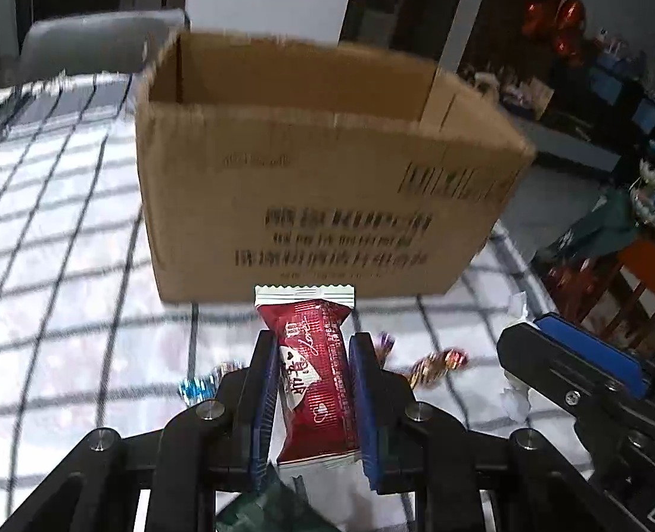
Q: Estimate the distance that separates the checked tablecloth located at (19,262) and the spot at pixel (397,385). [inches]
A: 12.2 inches.
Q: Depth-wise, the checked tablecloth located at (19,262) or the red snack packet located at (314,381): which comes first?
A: The red snack packet.
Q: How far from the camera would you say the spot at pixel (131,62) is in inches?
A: 20.7 inches.
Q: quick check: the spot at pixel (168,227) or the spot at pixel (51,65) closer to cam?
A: The spot at pixel (168,227).
